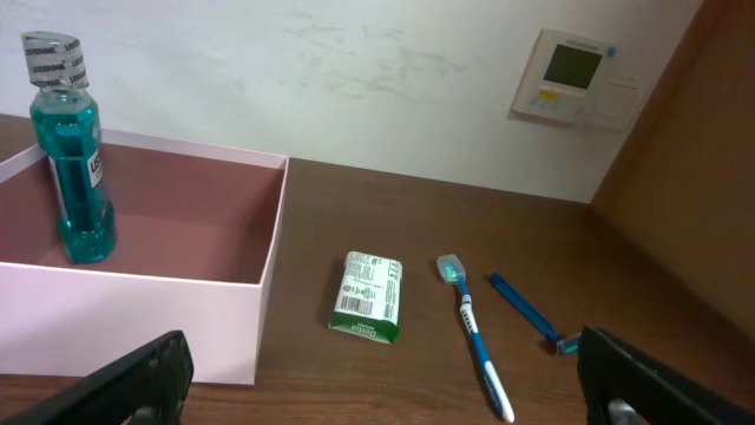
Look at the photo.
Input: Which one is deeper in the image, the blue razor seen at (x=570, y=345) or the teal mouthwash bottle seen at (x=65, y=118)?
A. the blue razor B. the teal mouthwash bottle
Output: A. the blue razor
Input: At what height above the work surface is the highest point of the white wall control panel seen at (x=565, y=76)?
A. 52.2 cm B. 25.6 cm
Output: B. 25.6 cm
